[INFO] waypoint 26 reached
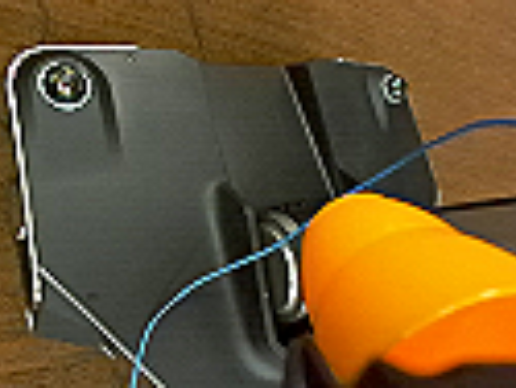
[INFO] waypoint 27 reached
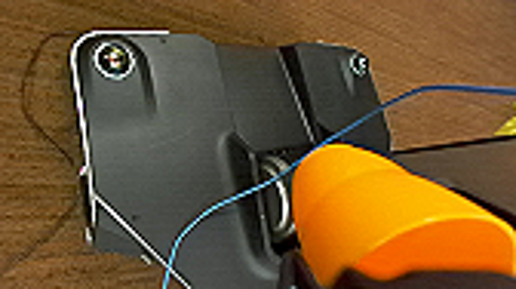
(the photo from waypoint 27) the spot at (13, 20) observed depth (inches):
19.0
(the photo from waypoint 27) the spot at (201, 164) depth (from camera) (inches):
17.2
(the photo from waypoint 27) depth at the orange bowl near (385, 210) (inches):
4.4
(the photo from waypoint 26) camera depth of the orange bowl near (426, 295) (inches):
4.9
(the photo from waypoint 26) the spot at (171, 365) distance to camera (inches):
15.2
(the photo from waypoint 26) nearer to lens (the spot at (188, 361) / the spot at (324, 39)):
spot at (188, 361)
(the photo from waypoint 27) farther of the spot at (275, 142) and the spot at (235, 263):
spot at (275, 142)
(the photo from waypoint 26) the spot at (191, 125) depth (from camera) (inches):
18.8
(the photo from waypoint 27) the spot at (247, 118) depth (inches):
21.2
